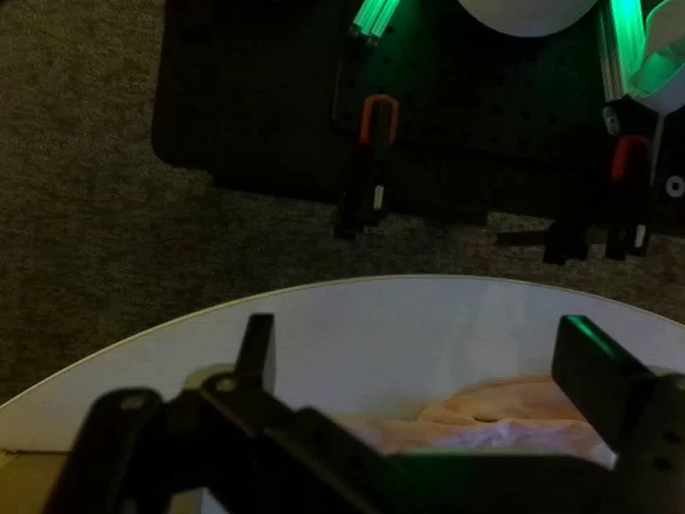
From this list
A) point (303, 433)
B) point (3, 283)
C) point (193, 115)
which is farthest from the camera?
point (3, 283)

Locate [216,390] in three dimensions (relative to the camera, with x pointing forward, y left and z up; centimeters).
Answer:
(11.1, 2.7, -2.9)

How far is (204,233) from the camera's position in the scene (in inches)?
52.78

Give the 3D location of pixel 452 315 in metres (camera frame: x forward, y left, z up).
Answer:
(0.489, -0.101, -0.054)

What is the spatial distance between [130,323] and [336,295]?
1007mm

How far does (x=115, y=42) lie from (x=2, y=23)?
280 mm

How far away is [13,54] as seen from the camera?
4.231 feet

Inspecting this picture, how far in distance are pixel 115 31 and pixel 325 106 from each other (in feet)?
3.67

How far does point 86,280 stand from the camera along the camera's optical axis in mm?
1306

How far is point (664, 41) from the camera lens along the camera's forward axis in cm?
44.4

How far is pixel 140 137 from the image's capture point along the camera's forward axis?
1325 mm

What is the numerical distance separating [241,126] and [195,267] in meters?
0.94

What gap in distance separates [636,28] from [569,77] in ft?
0.22

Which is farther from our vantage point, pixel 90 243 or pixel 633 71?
pixel 90 243

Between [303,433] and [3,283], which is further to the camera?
[3,283]

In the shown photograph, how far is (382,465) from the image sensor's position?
86 millimetres

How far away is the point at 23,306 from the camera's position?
1287 millimetres

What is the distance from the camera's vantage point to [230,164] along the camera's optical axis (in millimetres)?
450

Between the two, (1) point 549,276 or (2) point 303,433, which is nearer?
(2) point 303,433

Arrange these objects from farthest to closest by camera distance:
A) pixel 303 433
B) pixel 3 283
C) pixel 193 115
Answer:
pixel 3 283 > pixel 193 115 > pixel 303 433

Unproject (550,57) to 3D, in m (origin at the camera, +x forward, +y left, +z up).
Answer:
(0.487, -0.189, 0.182)

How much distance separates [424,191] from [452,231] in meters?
0.96

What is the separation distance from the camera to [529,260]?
1.43 metres
